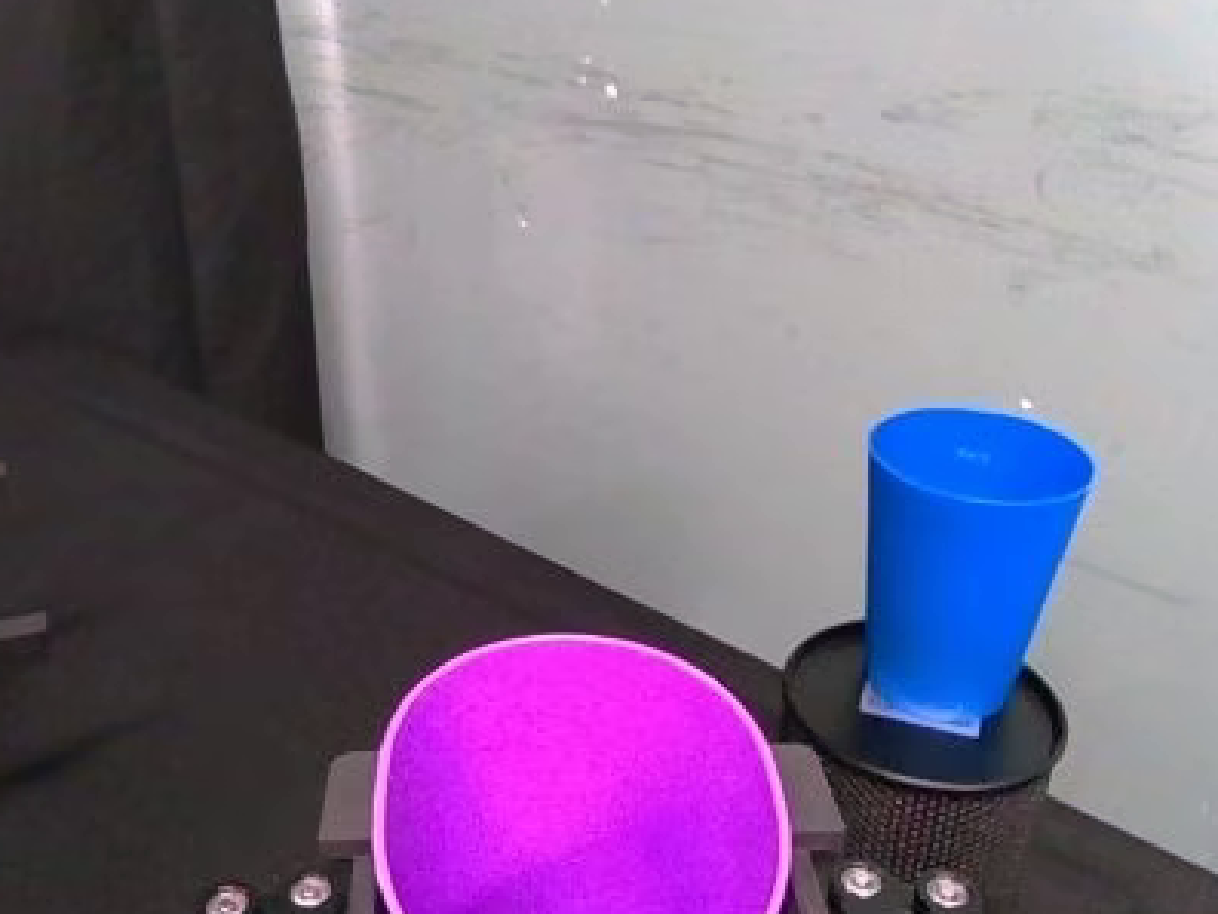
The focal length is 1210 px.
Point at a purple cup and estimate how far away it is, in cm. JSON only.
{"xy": [581, 808], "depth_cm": 17.1}
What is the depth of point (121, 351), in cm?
96.4
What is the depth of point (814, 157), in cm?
75.1
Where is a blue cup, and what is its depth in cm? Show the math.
Position in the image: (940, 547)
Opposite edges: (976, 719), (982, 413)
Span in the image = sqrt((982 - 976)^2 + (719 - 413)^2) = 306 px
Actual span ≈ 9.4 cm
Distance from the camera = focal length * actual span / span in the image = 1210 * 9.4 / 306 = 37.2 cm
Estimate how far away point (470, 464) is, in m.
1.104
